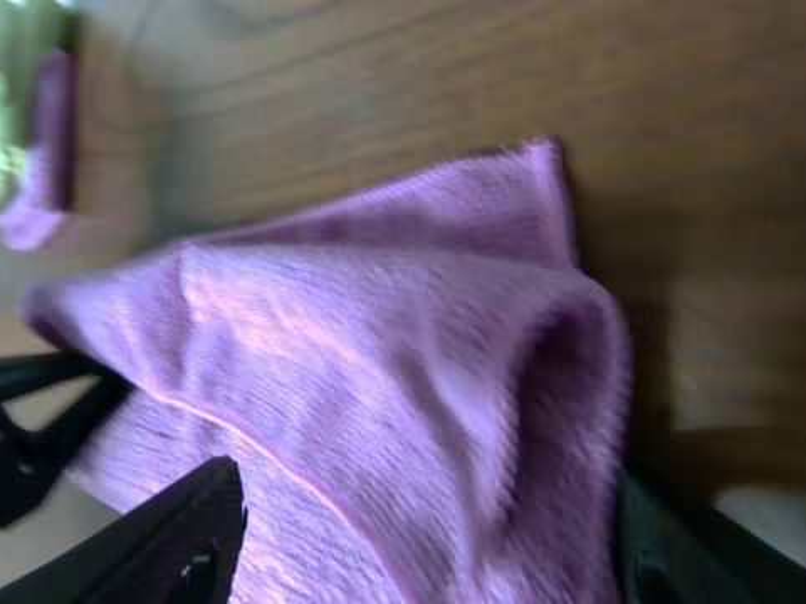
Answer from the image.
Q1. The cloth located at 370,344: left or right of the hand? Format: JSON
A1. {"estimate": "left"}

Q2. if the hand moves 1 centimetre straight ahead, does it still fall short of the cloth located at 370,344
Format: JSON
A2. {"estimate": true}

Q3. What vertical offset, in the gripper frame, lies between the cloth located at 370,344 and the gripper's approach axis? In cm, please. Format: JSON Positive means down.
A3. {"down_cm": -1.3}

